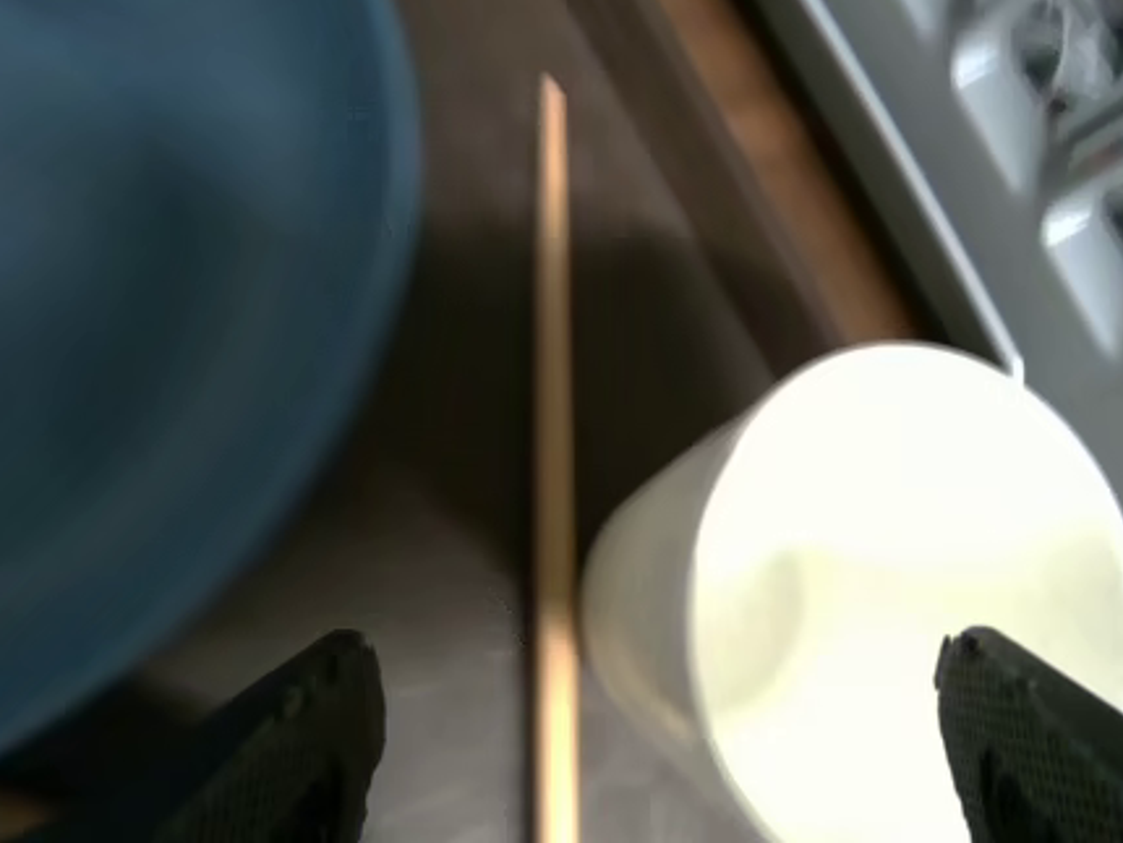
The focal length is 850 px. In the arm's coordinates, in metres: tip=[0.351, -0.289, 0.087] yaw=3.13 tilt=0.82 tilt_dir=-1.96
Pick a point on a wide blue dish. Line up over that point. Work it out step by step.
Wide blue dish: at (118, 116)
Spot straight below the gripper: (493, 650)
Gap right in the picture ≈ -0.083 m
Gap up in the picture ≈ 0.103 m
Picture right, in the arm's axes = (cos(yaw), sin(yaw)) = (cos(3.13), sin(3.13)) = (-1.000, 0.012)
Picture up, in the arm's axes = (-sin(yaw), cos(yaw)) = (-0.012, -1.000)
Move = gap right × picture right + gap up × picture up = -0.083 × (-1.000, 0.012) + 0.103 × (-0.012, -1.000) = (0.082, -0.104) m
Goal = tip + move = (0.351, -0.289) + (0.082, -0.104) = (0.433, -0.393) m
Distance to move = √(0.082² + (-0.104)²) = 0.132 m
Lined up before moving (within 0.02 m)? 0.132 ≥ 0.02, so no
